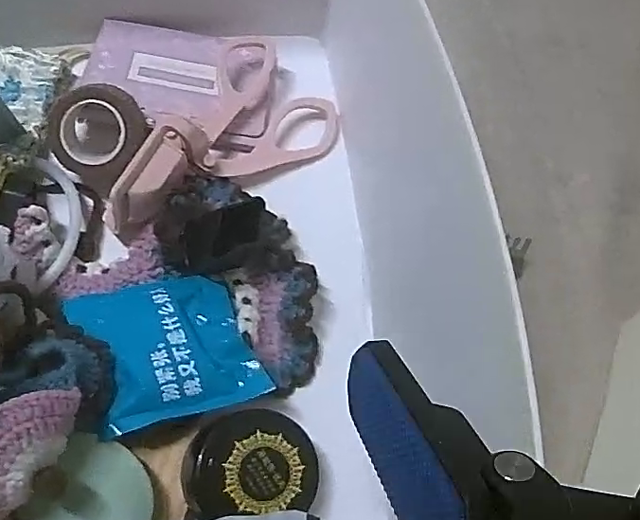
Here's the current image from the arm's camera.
- Verify: the surface at (257,33) has smaller depth from the camera than the surface at (486,72). Yes or no?
= yes
- What depth would a depth sensor at the camera report for the surface at (94,398)? Answer in m. Digits only.
= 0.186
- Estimate, in the real 3D scene, the distance from the surface at (239,394) to the surface at (558,169). Answer in m. Digits only.
= 0.236
- Need depth of the surface at (239,394) from the camera. Answer in m. Digits only.
= 0.204
- What's the depth to the surface at (540,129)? Answer in m. Digits only.
= 0.340
- What's farther from the viewpoint: the surface at (558,169) or the surface at (566,375)?
= surface at (558,169)
